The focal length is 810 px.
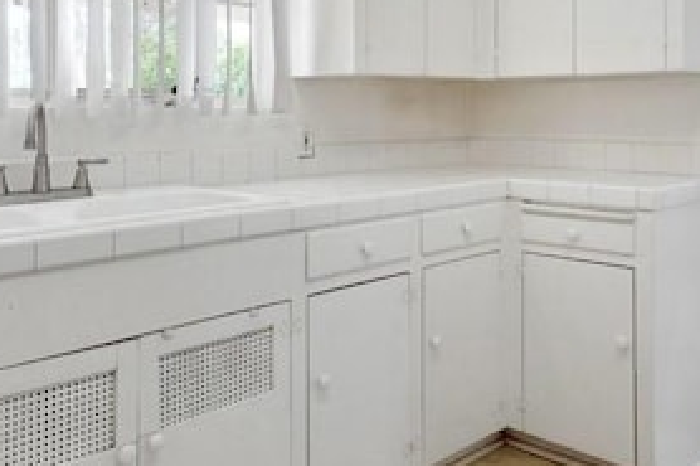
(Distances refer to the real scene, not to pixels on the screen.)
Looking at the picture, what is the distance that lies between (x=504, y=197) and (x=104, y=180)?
1.28 meters

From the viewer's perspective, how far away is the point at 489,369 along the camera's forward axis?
108 inches

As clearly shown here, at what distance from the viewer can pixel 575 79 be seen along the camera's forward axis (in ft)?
10.2

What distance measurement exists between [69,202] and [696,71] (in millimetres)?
1975

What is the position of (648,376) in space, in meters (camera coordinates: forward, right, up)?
(2.46, 0.90, -0.42)

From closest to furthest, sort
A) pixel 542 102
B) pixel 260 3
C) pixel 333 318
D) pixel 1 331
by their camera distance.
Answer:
1. pixel 1 331
2. pixel 333 318
3. pixel 260 3
4. pixel 542 102

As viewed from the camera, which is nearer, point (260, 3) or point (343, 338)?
point (343, 338)

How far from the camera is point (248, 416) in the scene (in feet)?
6.69

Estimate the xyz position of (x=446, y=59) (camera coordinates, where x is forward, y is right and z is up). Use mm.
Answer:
(2940, 362, 648)

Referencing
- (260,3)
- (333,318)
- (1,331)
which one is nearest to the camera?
(1,331)

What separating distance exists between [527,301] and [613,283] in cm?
33

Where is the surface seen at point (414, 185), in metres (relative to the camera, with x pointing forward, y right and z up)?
(2.61, 0.21, 0.16)

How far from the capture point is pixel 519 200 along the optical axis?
2717mm

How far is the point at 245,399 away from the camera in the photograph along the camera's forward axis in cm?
203

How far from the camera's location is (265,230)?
79.7 inches

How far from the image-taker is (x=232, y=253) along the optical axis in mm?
1969

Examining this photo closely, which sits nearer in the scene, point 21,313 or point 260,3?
point 21,313

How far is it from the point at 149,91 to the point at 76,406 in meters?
1.02

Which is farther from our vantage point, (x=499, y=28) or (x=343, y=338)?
(x=499, y=28)

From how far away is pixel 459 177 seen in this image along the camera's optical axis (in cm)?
285

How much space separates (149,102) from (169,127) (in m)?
0.12

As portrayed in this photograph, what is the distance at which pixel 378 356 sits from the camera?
92.9 inches

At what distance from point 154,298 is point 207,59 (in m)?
0.95
